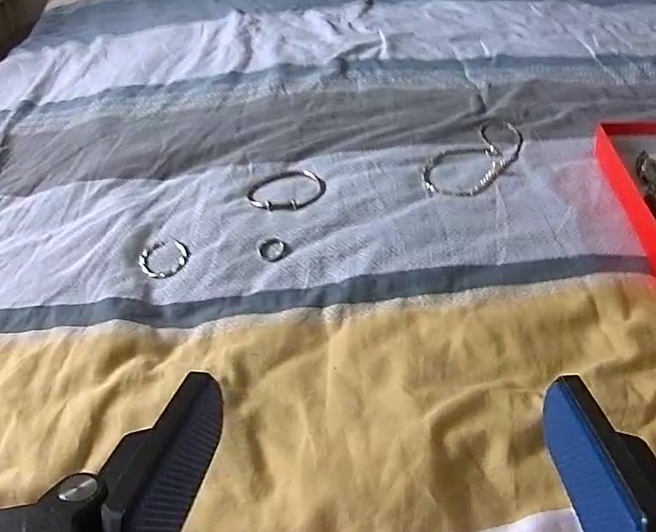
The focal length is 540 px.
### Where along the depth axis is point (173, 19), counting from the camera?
about 40.3 inches

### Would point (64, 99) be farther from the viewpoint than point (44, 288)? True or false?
true

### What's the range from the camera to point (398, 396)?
about 12.1 inches

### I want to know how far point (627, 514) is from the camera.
about 2.7 inches

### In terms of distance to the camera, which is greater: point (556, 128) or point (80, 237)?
point (556, 128)

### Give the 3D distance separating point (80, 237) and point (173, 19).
about 29.8 inches

